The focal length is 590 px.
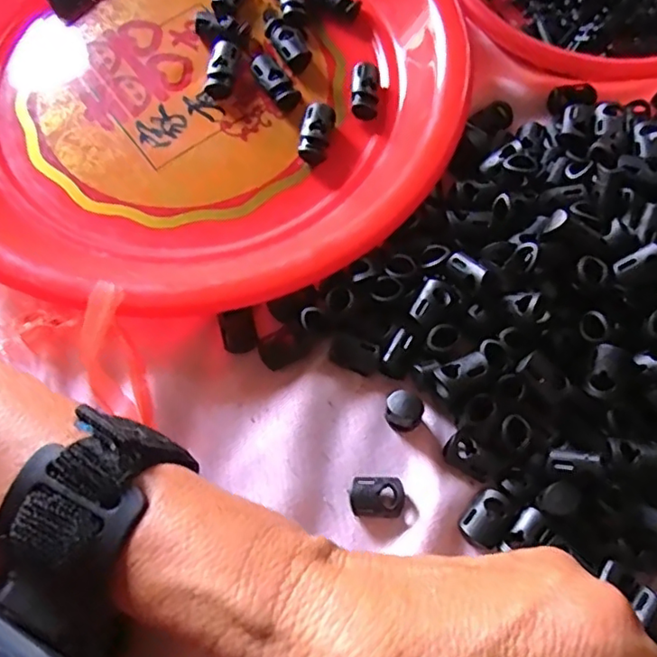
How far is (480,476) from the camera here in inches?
8.64

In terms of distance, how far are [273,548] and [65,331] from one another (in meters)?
0.132

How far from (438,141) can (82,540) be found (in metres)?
0.201

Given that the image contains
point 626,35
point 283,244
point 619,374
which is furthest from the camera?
point 626,35

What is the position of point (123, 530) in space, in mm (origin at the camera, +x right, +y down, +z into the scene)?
(-55, 54, 157)

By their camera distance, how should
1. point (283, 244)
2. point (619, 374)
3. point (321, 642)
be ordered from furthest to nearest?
point (283, 244) > point (619, 374) > point (321, 642)

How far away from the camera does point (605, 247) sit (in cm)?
22.8

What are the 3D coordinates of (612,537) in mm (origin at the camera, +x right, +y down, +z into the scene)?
(102, 75, 210)

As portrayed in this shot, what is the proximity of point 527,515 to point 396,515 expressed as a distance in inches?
1.88

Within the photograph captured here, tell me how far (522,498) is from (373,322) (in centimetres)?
8.7

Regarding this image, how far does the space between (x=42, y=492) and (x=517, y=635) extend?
127 millimetres

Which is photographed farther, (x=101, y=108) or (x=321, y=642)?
(x=101, y=108)

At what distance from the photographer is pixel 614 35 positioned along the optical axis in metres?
0.297

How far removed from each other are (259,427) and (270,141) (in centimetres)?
13.6

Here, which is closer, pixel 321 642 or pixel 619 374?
pixel 321 642

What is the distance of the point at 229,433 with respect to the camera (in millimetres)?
231

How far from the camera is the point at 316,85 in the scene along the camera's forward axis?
0.290 meters

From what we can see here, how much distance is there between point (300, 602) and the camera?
0.146 meters

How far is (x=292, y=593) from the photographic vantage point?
5.81 inches

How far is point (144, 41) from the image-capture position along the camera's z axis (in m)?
0.295

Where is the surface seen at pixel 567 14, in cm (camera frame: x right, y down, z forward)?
(12.2, -16.0, 29.9)

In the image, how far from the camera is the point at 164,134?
0.277 m
